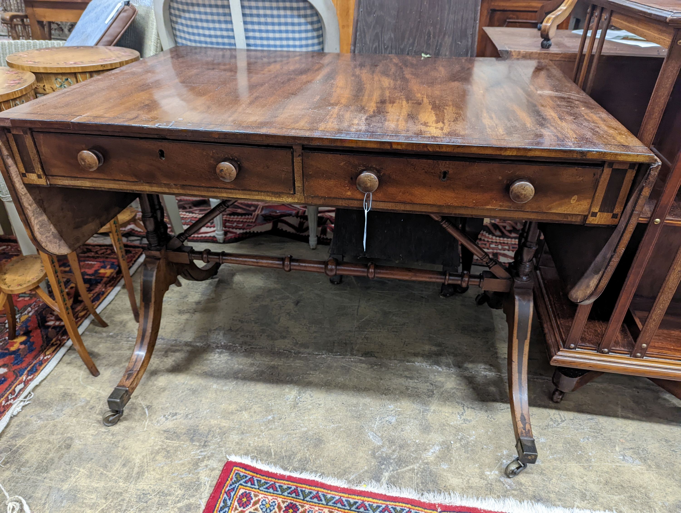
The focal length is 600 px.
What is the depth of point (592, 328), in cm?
114.9
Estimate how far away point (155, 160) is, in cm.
95.4
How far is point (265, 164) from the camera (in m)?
0.935
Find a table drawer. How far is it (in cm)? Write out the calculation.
Pixel: (452, 182)
Edge pixels: (303, 172), (595, 190)
Size in the image = sqrt((595 - 303)^2 + (190 - 172)^2) = 293 px
Physical size: about 44.3 cm
Distance from the camera = focal length * physical size / size in the image = 600 * 44.3 / 293 = 90.7 cm
